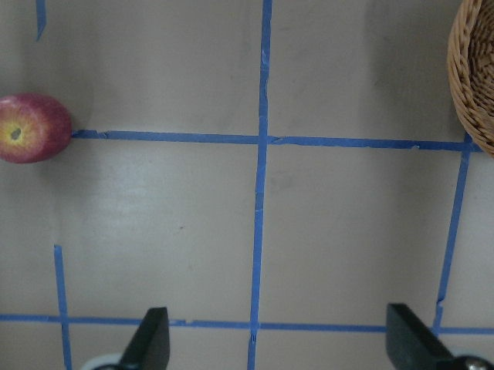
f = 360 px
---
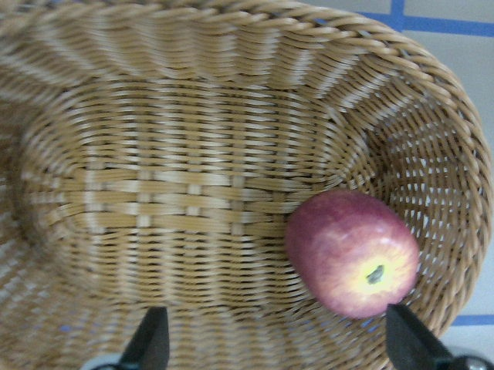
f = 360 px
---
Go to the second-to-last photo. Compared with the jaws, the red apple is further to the left in the image.
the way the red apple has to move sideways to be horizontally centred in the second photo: left.
